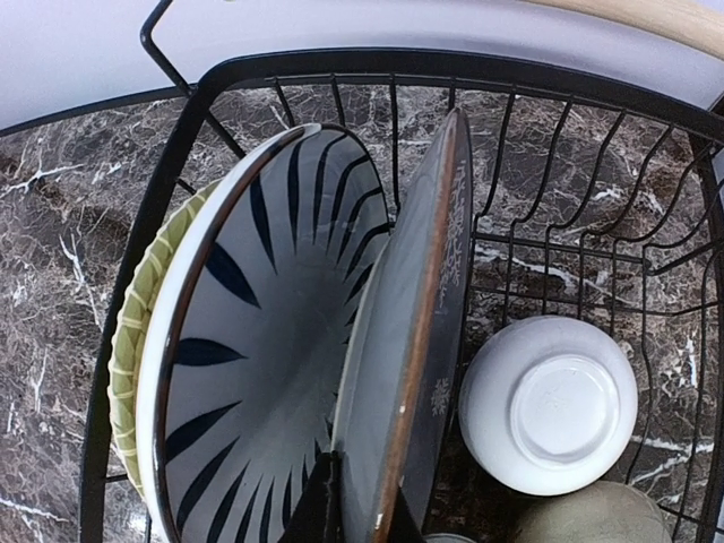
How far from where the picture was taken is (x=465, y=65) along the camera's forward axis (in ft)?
0.449

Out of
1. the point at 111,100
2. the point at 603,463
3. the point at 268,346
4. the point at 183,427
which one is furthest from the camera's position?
the point at 111,100

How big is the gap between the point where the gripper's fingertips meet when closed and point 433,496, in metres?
0.173

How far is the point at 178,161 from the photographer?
150mm

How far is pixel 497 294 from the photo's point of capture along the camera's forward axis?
258 mm

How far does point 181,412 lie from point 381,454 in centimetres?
5.7

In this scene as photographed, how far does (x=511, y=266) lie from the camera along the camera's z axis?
262 mm

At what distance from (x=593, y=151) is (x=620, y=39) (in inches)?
4.31

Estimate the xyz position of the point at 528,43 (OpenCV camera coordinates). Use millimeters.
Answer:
(157, -202, 276)

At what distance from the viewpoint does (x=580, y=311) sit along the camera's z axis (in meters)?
0.243

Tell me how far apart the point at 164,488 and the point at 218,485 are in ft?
0.139

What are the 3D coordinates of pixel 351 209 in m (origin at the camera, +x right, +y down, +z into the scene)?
(0.000, -0.030, 0.186)

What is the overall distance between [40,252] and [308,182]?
0.396 metres

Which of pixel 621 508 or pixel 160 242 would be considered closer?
pixel 160 242

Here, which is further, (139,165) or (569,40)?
(139,165)

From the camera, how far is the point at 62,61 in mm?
331

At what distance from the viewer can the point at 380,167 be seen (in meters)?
0.297

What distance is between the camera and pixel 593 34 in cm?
24.4

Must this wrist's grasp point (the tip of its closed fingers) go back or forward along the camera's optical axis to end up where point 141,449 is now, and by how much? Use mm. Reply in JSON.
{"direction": "back", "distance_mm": 22}

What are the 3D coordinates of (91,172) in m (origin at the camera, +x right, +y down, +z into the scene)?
(-0.292, -0.112, 0.358)

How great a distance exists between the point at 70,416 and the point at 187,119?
0.313m

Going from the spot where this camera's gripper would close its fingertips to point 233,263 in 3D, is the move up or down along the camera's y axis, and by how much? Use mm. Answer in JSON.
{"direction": "up", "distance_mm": 55}

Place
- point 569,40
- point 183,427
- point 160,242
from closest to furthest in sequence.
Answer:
point 183,427, point 160,242, point 569,40

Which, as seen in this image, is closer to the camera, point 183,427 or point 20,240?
point 183,427

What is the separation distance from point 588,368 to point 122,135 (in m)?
0.470

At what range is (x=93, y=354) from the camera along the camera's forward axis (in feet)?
0.976

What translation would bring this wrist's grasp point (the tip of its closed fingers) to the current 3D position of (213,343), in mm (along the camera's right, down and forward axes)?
(-39, -32, 9)
